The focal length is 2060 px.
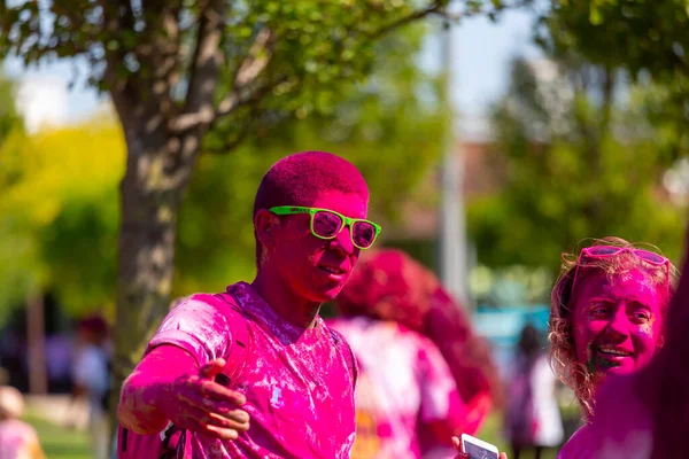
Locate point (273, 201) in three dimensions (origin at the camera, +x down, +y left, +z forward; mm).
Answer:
(-71, 179, 5222)

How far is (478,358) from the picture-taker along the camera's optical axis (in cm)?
1097

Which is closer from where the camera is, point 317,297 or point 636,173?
point 317,297

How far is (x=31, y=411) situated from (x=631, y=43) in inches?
1387

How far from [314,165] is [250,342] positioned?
19.3 inches

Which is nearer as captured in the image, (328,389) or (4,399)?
(328,389)

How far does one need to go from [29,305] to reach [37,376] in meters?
4.41

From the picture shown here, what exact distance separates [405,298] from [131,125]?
65.2 inches

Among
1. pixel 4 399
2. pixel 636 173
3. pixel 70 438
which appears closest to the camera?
pixel 4 399

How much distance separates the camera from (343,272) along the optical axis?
5215mm

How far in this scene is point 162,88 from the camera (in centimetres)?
964

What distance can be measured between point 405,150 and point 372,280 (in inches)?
756

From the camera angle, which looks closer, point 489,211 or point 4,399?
point 4,399

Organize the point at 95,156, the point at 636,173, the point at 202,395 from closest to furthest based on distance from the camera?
the point at 202,395 → the point at 636,173 → the point at 95,156

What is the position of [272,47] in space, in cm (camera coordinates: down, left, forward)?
(-88, 35, 1001)

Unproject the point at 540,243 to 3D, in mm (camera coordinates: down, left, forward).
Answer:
(201, -2737, 28842)

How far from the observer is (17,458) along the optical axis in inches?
548

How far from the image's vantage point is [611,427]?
3560mm

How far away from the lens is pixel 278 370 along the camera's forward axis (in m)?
5.05

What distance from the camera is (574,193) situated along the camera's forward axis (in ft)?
85.8

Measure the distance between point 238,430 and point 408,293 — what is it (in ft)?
20.6

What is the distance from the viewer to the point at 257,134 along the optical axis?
411 inches

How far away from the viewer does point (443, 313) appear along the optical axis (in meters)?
10.6
